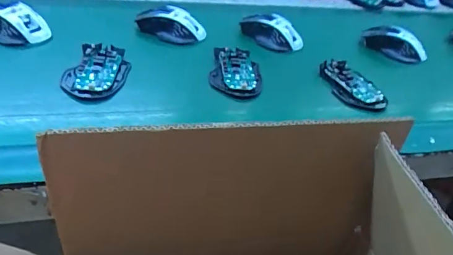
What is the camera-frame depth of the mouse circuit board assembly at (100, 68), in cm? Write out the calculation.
Opposite edges: (62, 73), (128, 73)
Physical span across the view ~ 8.9 cm
Span in pixels = 128 - 62 = 66 px
Focal length ~ 370 px
Distance = focal length * physical span / span in pixels = 370 * 8.9 / 66 = 49.9 cm
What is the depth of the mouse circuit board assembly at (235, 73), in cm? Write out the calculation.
Opposite edges: (208, 76), (261, 76)
Physical span across the view ~ 7.6 cm
Span in pixels = 261 - 208 = 53 px
Distance = focal length * physical span / span in pixels = 370 * 7.6 / 53 = 53.1 cm
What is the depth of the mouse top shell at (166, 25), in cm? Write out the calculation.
Opposite edges: (138, 14), (206, 37)
Physical span across the view ~ 12.0 cm
Span in pixels = sqrt((206 - 138)**2 + (37 - 14)**2) = 72 px
Distance = focal length * physical span / span in pixels = 370 * 12.0 / 72 = 61.7 cm
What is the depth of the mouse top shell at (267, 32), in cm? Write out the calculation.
Opposite edges: (249, 15), (298, 50)
Physical span across the view ~ 10.1 cm
Span in pixels = sqrt((298 - 249)**2 + (50 - 15)**2) = 60 px
Distance = focal length * physical span / span in pixels = 370 * 10.1 / 60 = 62.3 cm
